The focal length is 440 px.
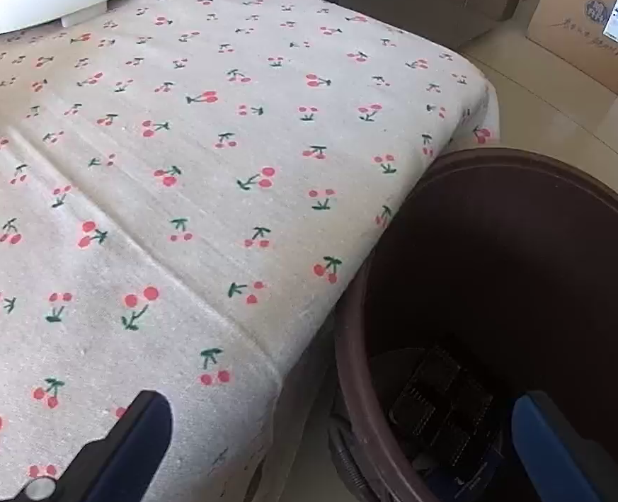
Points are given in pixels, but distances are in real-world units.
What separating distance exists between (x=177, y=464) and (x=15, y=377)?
0.07 metres

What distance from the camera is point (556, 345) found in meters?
0.35

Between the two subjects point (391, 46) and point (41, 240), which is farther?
point (391, 46)

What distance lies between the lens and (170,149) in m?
0.20

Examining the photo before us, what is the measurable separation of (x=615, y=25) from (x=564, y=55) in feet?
0.62

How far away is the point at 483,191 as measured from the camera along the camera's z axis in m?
0.28

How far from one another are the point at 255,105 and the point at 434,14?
1.884 feet

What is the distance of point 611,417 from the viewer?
0.910 feet

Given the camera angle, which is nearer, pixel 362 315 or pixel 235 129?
pixel 362 315

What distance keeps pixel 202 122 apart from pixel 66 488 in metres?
0.19

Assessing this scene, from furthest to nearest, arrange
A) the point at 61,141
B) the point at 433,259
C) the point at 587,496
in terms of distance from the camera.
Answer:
the point at 433,259 > the point at 61,141 > the point at 587,496

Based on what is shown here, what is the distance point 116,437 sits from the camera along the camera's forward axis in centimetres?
8.3

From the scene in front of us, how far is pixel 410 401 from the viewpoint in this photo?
418mm

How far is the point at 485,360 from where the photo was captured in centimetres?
42.8

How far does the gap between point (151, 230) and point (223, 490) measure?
0.11 m

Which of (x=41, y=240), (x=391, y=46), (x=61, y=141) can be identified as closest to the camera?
(x=41, y=240)

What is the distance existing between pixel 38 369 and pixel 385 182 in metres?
0.17

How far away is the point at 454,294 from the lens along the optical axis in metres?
0.38

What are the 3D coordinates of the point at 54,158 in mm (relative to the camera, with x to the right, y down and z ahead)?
(-133, -49, 195)

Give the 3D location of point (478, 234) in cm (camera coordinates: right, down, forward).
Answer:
(12.8, -1.3, 31.1)

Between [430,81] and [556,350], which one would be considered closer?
[430,81]

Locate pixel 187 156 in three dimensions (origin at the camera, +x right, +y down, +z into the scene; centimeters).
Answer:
(-5.7, -4.5, 19.7)

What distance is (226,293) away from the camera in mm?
155
